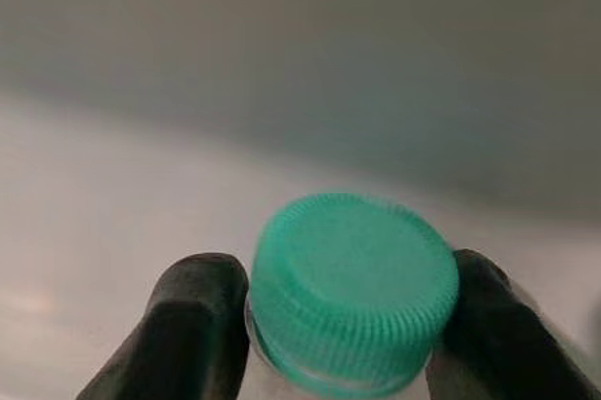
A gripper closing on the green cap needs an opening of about 3.0 cm.
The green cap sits 7.8 cm from the camera.
